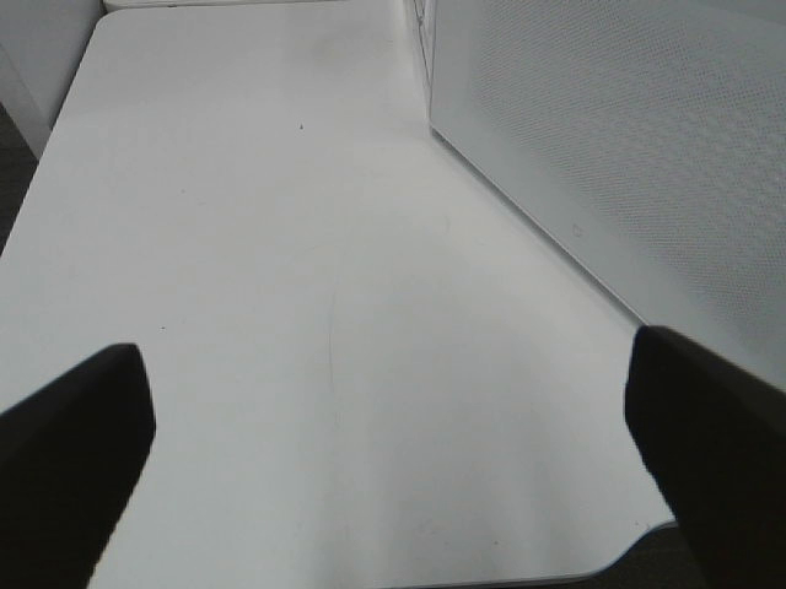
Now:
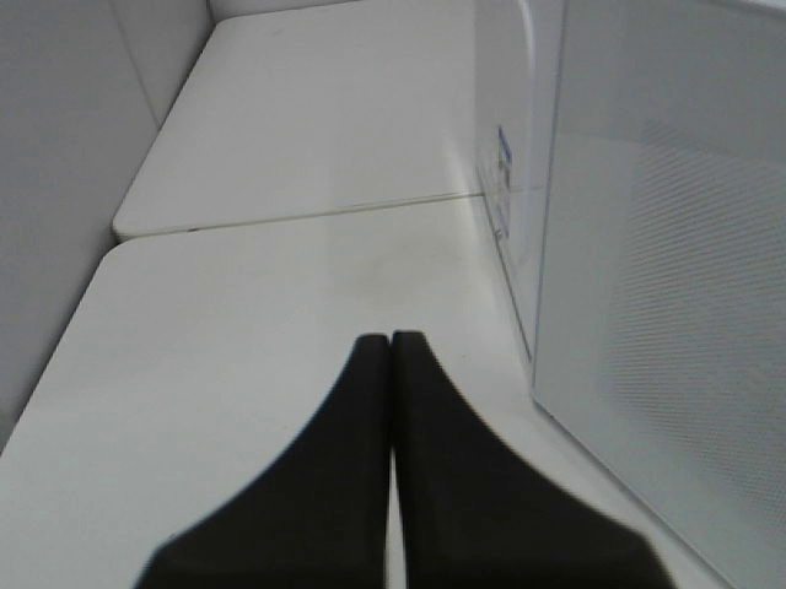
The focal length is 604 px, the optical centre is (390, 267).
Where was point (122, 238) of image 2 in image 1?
[110, 8]
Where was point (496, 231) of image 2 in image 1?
[419, 18]
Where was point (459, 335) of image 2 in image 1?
[385, 93]
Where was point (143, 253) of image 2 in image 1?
[131, 21]
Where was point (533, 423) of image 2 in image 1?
[428, 146]
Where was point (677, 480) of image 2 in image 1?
[503, 158]
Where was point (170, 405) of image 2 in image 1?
[170, 125]
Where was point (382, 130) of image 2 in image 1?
out of view
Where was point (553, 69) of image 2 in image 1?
out of view
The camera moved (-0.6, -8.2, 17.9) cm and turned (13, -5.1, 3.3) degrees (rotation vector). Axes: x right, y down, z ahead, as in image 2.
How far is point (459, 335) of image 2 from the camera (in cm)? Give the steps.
In image 1: (385, 93)
Lens distortion: small
With the camera's turn undone = (385, 93) rotated by (-13, 5.1, -3.3) degrees = (432, 233)
Disparity in y = 233 - 335 = -102 px
Pixels from centre = 233 - 267 = -34 px
Depth = (focal length * move down - pixels from centre * move ahead) / disparity = (604 * (-8.2) - (-34) * 17.9) / (-102) = (-4952.8 - (-608.6)) / (-102) = -4344.2 / (-102) = 42.6 cm
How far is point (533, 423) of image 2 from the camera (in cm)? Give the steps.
In image 1: (428, 146)
Lens distortion: small
With the camera's turn undone = (428, 146) rotated by (-13, 5.1, -3.3) degrees = (478, 281)
Disparity in y = 281 - 423 = -142 px
Pixels from centre = 281 - 267 = 14 px
Depth = (focal length * move down - pixels from centre * move ahead) / disparity = (604 * (-8.2) - 14 * 17.9) / (-142) = (-4952.8 - 250.6) / (-142) = -5203.4 / (-142) = 36.6 cm
